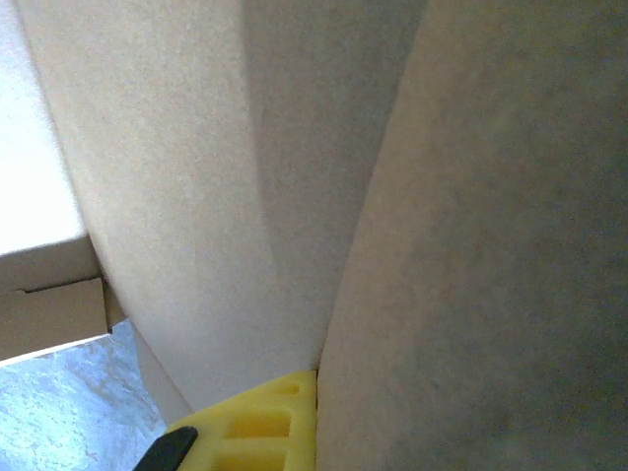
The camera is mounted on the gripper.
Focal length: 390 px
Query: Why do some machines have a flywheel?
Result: A flywheel stores rotational energy and helps keep the machine's speed steady.
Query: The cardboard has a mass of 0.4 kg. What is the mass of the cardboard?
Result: The cardboard has a mass of 0.4 kg.
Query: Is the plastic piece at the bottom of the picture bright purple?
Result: No, the plastic piece at the bottom is yellow.
Query: Along the viewing direction, how far away is the cardboard panel at (x=471, y=255)? Roughly is fine.
Result: 0.05 m
Query: For this image, determine the depth of pixel (x=484, y=293). Roughly is fine.
Result: 0.05 m
Query: Tell me the distance from the viewpoint to pixel (x=539, y=363). Roughly is fine.
Result: 0.04 m
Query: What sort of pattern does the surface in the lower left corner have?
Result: Mottled, stone-like grey-blue
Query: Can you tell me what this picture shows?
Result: It is a close-up of brown cardboard surfaces meeting at a corner, with a yellow plastic piece with a black tip at the bottom and a mottled grey-blue surface at the lower left.
